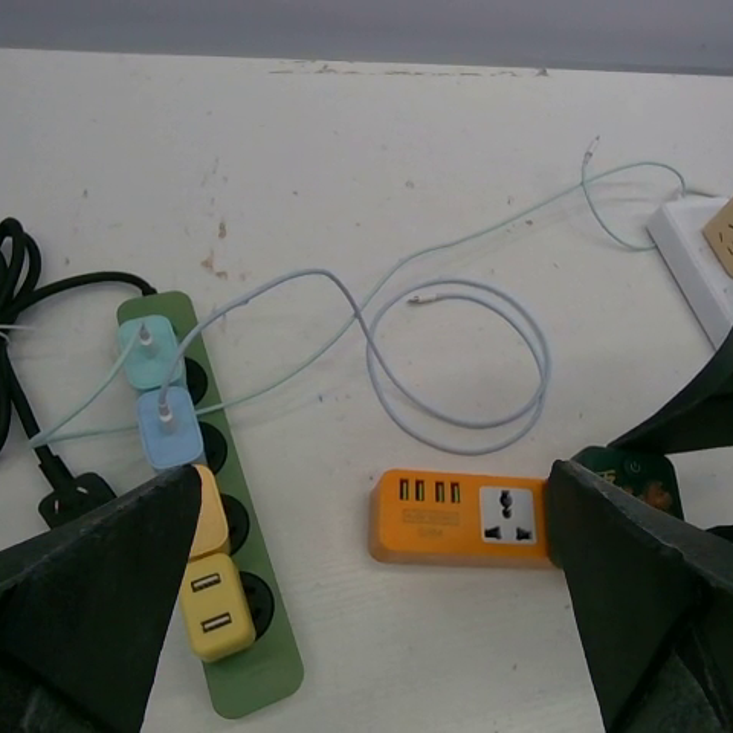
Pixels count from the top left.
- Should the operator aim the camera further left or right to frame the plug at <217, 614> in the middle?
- Left
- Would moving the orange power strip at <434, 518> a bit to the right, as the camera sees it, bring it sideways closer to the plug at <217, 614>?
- No
